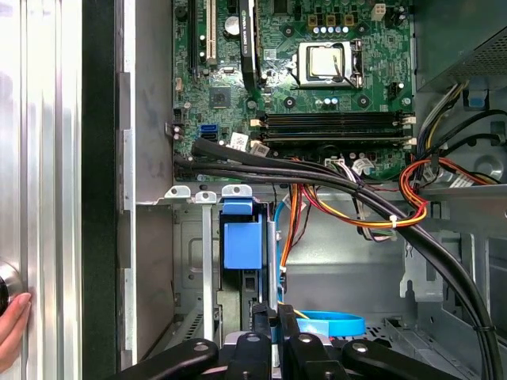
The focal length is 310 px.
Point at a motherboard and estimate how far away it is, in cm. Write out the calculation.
Pixel: (305, 79)
Opposite edges: (173, 89), (412, 89)
Size in the image = 412 - 173 = 239 px
True size ≈ 24.4 cm
Depth = focal length * true size / size in the image = 310 * 24.4 / 239 = 31.6 cm
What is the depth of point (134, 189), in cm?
17.2
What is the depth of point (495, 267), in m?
0.261
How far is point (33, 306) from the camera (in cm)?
34.1
